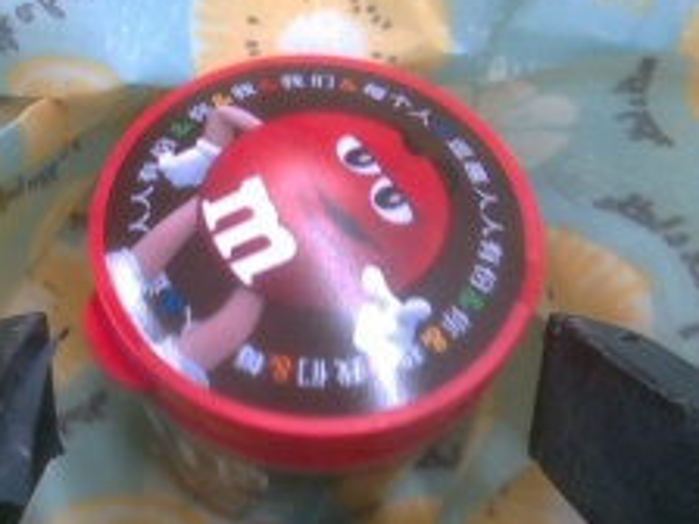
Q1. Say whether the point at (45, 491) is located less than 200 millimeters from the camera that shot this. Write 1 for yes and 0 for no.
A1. 1

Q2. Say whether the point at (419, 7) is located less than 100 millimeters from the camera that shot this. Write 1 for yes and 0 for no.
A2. 0

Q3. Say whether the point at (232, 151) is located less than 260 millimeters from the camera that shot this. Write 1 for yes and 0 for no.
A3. 1

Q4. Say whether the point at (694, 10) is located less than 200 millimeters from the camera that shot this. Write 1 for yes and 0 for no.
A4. 1

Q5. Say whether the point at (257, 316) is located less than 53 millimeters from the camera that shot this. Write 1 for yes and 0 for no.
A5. 0

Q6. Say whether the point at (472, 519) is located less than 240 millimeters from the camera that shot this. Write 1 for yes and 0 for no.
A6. 1

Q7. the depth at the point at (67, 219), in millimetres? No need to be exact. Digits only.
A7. 165

